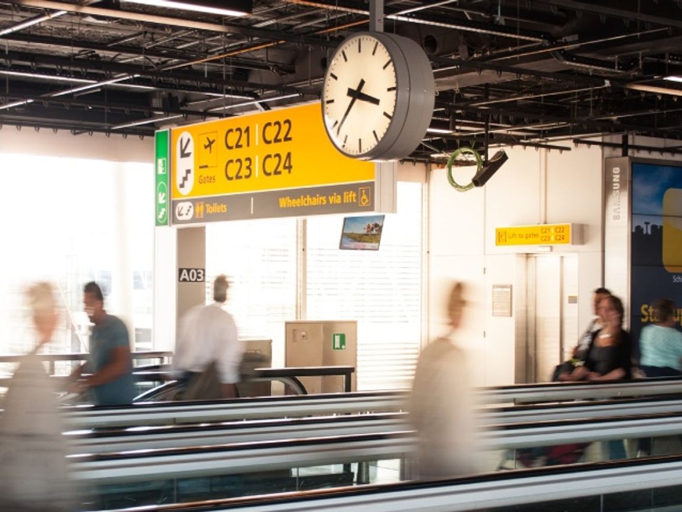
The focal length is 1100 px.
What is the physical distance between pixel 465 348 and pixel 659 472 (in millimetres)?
1327

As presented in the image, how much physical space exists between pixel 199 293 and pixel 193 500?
11.6 metres

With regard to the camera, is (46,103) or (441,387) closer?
(441,387)

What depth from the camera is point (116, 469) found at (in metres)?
5.24

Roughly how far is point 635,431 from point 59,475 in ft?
14.1

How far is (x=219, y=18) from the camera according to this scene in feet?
39.2

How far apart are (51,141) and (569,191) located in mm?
8321

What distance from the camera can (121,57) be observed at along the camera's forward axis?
46.0 feet

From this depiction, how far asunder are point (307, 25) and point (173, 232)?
5809 millimetres

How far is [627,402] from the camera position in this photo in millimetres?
8012

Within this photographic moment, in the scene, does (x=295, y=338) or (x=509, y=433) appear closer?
(x=509, y=433)

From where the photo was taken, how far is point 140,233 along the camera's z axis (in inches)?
689

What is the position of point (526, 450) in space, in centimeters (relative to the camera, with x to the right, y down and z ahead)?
(116, 121, 688)

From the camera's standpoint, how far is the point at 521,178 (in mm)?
19148

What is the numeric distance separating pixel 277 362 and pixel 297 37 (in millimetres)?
8773

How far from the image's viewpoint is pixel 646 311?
57.1ft

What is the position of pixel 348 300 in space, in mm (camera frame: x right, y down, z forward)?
(131, 823, 20317)

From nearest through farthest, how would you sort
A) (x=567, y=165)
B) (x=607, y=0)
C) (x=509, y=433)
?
(x=509, y=433) → (x=607, y=0) → (x=567, y=165)

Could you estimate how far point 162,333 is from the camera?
1744cm

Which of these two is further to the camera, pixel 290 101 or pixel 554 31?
pixel 290 101

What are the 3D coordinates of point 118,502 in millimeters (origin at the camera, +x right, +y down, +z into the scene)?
(-1118, 1239, 5510)

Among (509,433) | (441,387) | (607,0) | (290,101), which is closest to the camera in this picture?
(441,387)

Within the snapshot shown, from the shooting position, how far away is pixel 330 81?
22.0 feet
